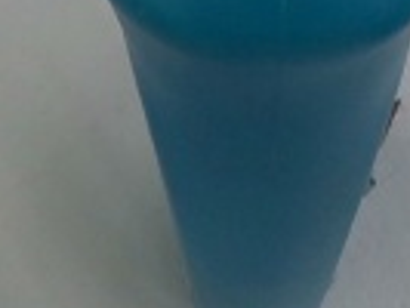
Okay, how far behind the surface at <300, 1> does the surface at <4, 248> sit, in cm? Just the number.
15.4
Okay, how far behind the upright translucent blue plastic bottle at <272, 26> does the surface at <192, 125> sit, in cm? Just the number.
2.2
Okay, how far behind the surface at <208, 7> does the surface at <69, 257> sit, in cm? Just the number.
15.1
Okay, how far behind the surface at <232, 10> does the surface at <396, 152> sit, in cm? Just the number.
16.4
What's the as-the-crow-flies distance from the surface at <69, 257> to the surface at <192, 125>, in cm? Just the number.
14.2
